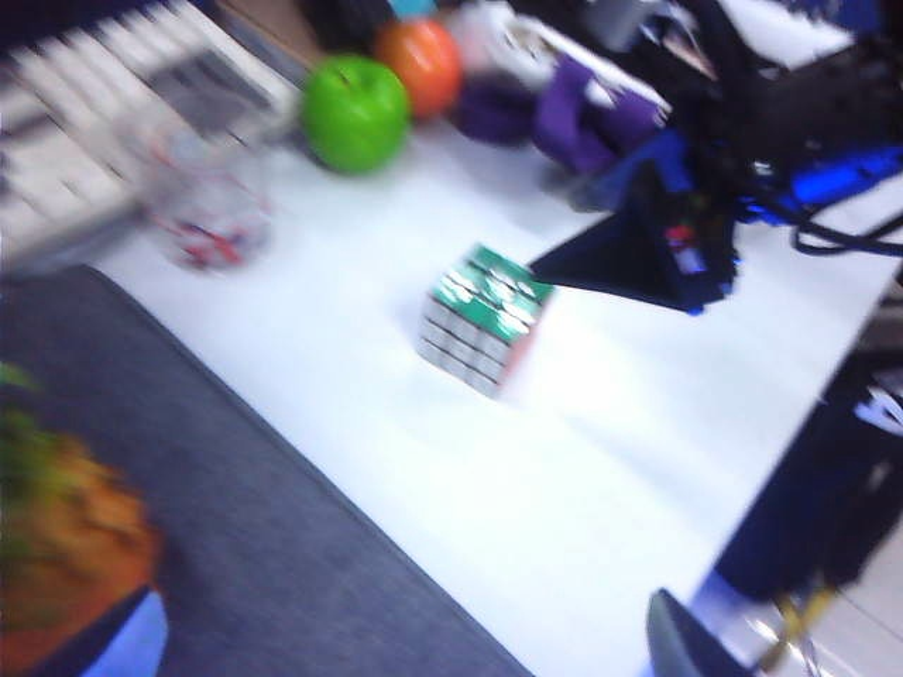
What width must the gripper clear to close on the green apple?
Looks like 7.6 centimetres.
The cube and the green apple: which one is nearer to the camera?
Closer: the cube
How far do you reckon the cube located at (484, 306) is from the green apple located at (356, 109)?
Close to 18.8 centimetres.
